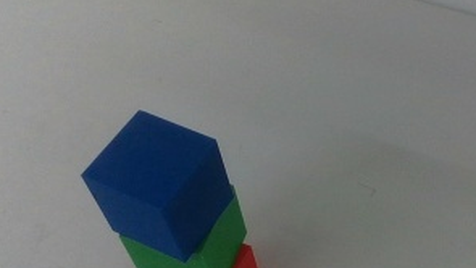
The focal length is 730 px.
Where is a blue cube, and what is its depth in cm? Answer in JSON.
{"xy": [155, 178], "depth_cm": 36.1}
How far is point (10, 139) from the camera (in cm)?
60.7
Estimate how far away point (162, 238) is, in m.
0.378
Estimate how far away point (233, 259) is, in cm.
44.4
